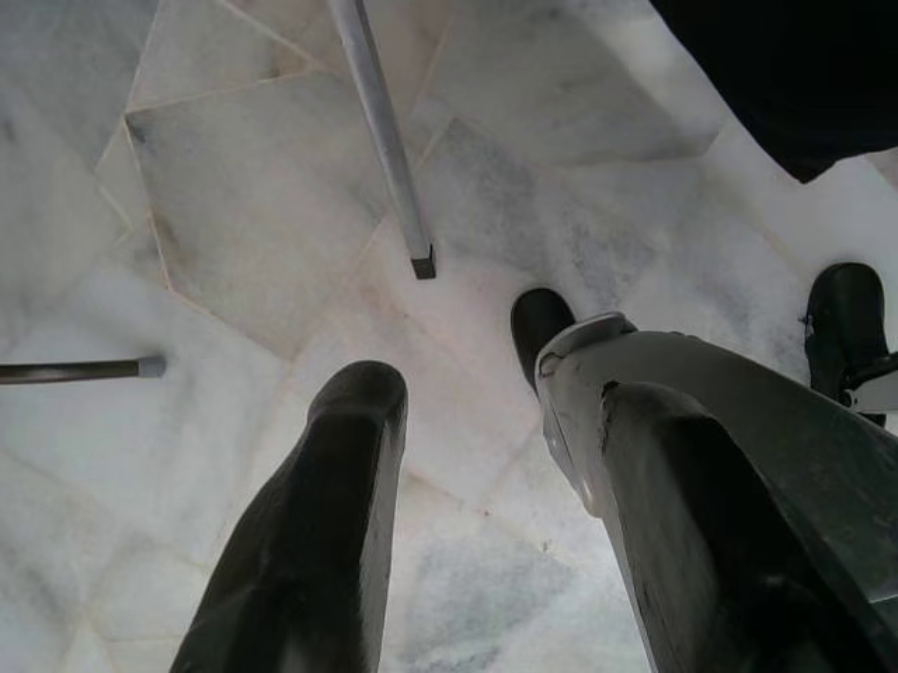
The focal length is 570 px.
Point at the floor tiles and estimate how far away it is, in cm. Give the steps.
Pixel: (254, 198)
Edge pixels: (241, 88), (303, 337)
Span in pixels = √((303 - 241)² + (337 - 88)²) = 257 px
Physical span ≈ 28.6 cm
Distance from the camera = focal length · physical span / span in pixels = 570 · 28.6 / 257 = 63.4 cm
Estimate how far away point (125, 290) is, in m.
0.666
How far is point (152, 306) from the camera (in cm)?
66.6
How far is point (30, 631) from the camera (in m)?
0.742
